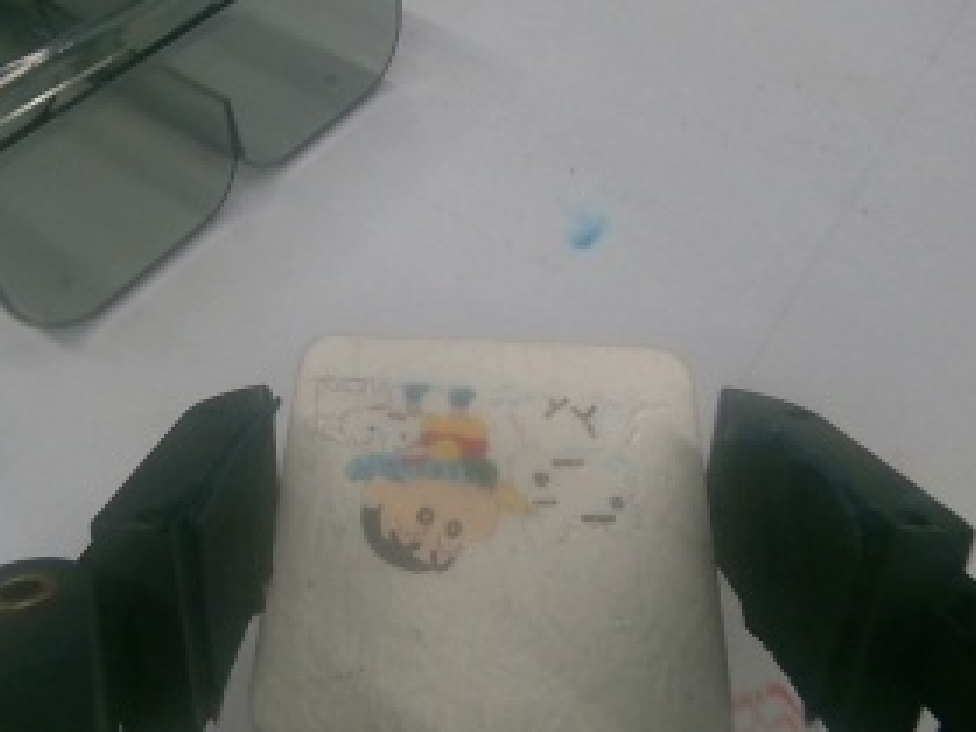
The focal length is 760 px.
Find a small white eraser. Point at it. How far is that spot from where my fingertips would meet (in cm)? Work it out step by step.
Where the fingertips would meet: at (492, 464), depth: about 11.2 cm
Small white eraser: at (491, 628), depth: about 8.5 cm
Forward = object depth - fingertip depth = 8.5 - 11.2 = -2.7 cm
Right of the fingertips: about -0.2 cm
Down from the fingertips: about 1.7 cm
Total distance = sqrt(forward^2 + right^2 + down^2) = sqrt((-2.7)^2 + (-0.2)^2 + 1.7^2) = 3.2 cm
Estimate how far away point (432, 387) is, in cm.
9.6
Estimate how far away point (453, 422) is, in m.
0.094
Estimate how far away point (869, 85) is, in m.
0.206
